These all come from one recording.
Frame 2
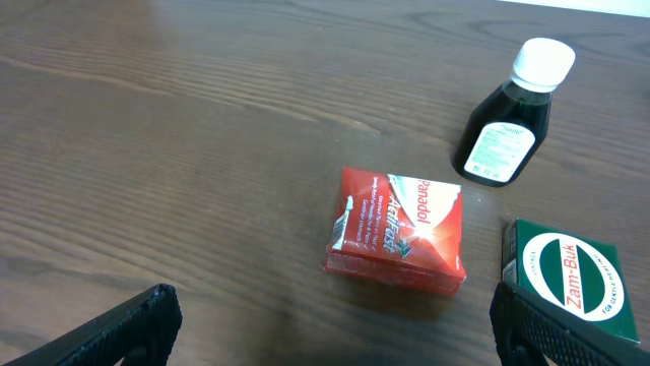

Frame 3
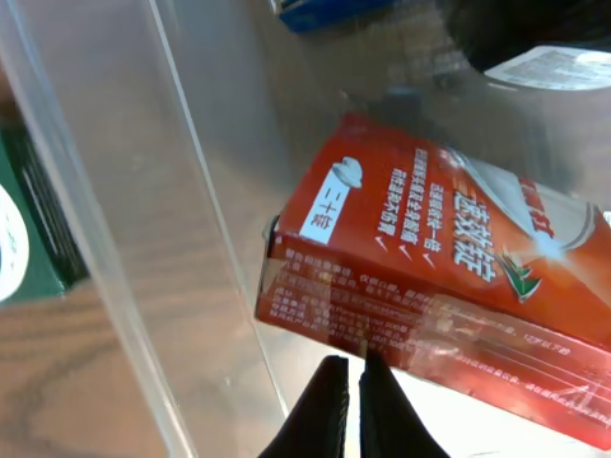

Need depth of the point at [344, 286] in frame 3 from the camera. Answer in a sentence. The camera sees the point at [344, 286] in frame 3 at a depth of 0.08 m.
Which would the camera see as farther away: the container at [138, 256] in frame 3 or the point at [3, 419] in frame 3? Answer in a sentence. Between the container at [138, 256] in frame 3 and the point at [3, 419] in frame 3, the greater distance from the camera belongs to the point at [3, 419] in frame 3.
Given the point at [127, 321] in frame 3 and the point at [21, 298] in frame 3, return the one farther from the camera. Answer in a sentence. Comparing the point at [127, 321] in frame 3 with the point at [21, 298] in frame 3, the object at greater depth is the point at [127, 321] in frame 3.
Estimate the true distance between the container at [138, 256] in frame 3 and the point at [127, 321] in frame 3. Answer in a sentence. The actual distance between the container at [138, 256] in frame 3 and the point at [127, 321] in frame 3 is close to 0.03 m.
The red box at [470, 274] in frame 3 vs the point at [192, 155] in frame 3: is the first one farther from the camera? No
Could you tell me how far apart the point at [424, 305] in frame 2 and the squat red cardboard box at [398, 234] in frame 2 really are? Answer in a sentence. The actual distance between the point at [424, 305] in frame 2 and the squat red cardboard box at [398, 234] in frame 2 is close to 0.05 m.
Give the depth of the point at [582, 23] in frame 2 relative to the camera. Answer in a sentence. The point at [582, 23] in frame 2 is at a depth of 0.46 m.
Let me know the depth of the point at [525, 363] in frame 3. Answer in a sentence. The distance from the camera to the point at [525, 363] in frame 3 is 0.08 m.
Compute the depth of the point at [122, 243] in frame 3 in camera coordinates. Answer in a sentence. The image puts the point at [122, 243] in frame 3 at a depth of 0.17 m.
